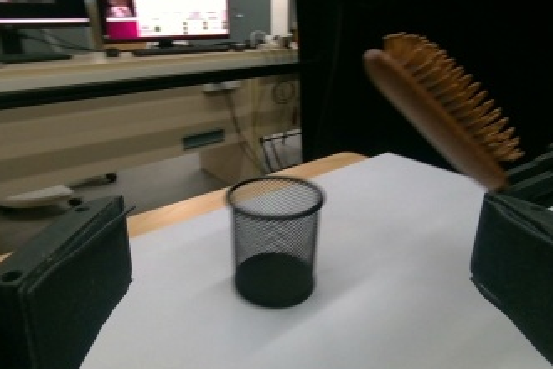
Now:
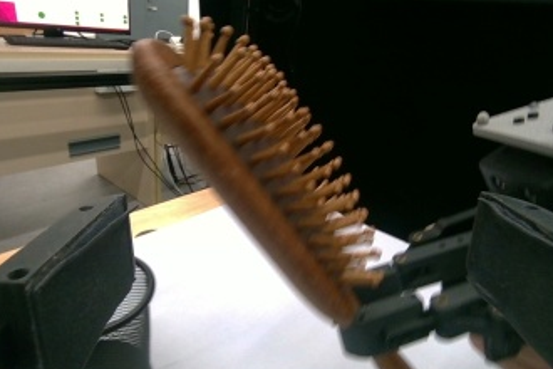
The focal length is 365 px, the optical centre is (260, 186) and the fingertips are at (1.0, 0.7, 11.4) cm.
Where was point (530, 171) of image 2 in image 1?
out of view
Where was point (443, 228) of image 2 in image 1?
out of view
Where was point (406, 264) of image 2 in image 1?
[545, 160]
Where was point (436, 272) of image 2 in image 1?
out of view
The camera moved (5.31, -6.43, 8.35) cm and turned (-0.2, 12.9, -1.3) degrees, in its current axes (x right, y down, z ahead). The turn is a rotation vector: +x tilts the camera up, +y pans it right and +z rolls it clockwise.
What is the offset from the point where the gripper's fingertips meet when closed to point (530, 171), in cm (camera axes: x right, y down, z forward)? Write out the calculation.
In image 1: out of view, so can't triangulate
Depth: about 16.4 cm
Right of the camera: about 12.3 cm
Down from the camera: about -0.7 cm
Offset = (right, down, depth) - fingertips = (12.3, -0.7, 16.4) - (1.0, 0.7, 11.4) = (11.3, -1.4, 5.0) cm
Is that point where the fingertips would close? no
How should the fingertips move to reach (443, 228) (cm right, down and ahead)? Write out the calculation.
In image 1: out of view, so can't triangulate
Depth: about 20.9 cm
Right of the camera = (x - centre x) * depth / focal length = (443 - 260) * 20.9 / 365 = 10.5 cm
Down from the camera = (y - centre y) * depth / focal length = (228 - 186) * 20.9 / 365 = 2.4 cm
Offset = (right, down, depth) - fingertips = (10.5, 2.4, 20.9) - (1.0, 0.7, 11.4) = (9.5, 1.7, 9.5) cm
Is that point where the fingertips would close? no
